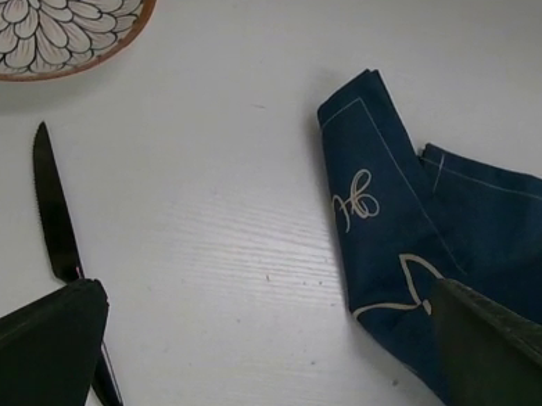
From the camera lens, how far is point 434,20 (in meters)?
0.554

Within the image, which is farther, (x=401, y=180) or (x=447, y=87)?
(x=447, y=87)

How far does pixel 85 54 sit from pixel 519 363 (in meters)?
0.401

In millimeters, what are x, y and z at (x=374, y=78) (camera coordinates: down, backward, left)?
(-104, -456, -87)

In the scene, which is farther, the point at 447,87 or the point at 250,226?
the point at 447,87

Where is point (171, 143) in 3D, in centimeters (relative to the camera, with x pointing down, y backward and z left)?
(-4.6, -43.2, 7.8)

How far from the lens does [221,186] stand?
431mm

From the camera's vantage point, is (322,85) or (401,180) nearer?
(401,180)

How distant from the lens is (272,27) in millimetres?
494

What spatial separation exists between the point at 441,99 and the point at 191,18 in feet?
0.800

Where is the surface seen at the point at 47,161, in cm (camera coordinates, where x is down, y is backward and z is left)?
(-3.0, -39.8, 16.1)

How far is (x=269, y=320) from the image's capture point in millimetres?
407

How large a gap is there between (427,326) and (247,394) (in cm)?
14.6

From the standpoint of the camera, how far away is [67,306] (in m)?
0.125

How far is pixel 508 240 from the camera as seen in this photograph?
488 millimetres

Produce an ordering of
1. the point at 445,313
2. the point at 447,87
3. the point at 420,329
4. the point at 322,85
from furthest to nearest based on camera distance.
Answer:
the point at 447,87
the point at 322,85
the point at 420,329
the point at 445,313

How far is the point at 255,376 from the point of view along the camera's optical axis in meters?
0.391

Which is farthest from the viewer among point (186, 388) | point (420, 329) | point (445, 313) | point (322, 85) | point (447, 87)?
point (447, 87)

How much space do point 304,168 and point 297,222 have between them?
0.159 feet

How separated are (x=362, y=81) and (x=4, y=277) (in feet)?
1.015

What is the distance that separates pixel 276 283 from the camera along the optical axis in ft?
1.372

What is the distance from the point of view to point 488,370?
0.349ft

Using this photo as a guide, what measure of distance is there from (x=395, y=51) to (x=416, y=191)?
5.86 inches
